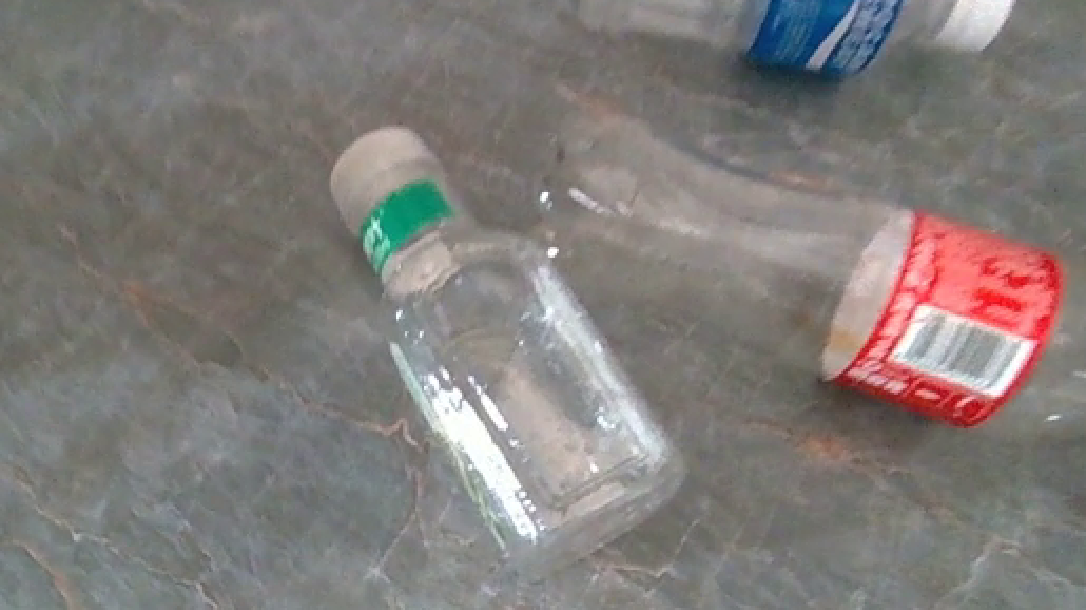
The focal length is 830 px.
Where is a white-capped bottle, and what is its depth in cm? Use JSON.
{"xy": [564, 456], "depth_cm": 23.7}
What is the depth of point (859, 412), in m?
0.298
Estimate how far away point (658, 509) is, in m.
0.289
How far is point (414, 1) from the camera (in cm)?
37.8
